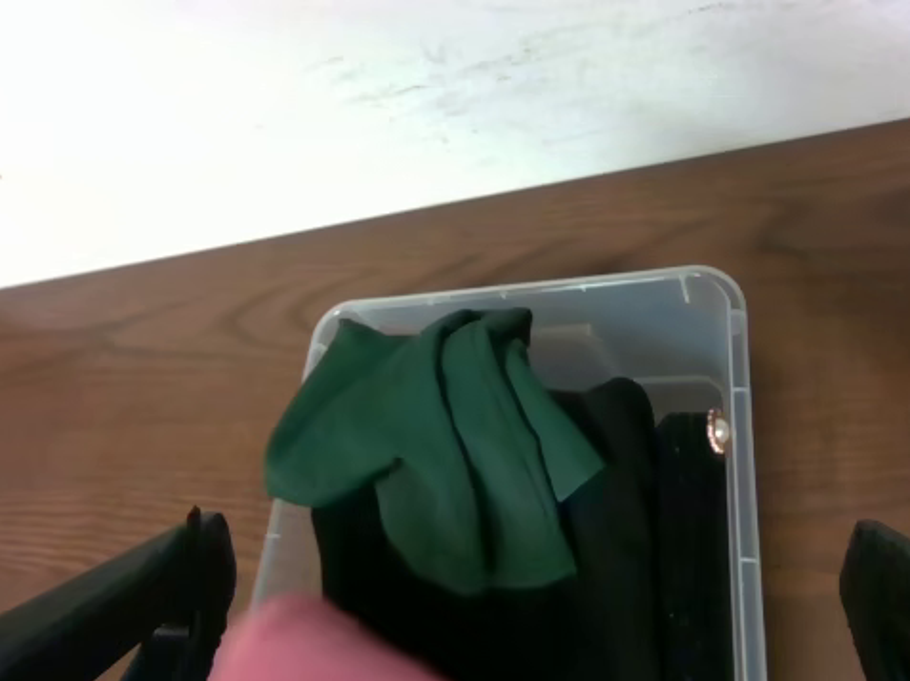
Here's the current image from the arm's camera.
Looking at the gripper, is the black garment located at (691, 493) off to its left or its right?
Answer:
right
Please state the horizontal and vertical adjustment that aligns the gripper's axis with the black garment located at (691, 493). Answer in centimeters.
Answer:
right 7.7, down 12.9
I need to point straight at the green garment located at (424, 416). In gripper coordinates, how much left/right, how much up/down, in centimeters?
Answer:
left 5.9, down 9.8
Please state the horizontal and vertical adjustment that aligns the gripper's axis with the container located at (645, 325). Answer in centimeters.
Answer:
right 6.9, down 8.8
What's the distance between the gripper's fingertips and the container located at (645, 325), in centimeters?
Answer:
32.2
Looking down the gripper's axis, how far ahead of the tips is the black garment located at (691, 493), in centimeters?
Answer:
18.2
